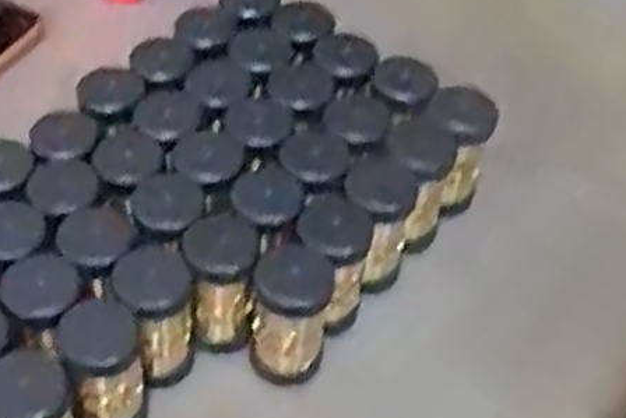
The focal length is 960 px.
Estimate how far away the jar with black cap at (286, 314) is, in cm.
44.2
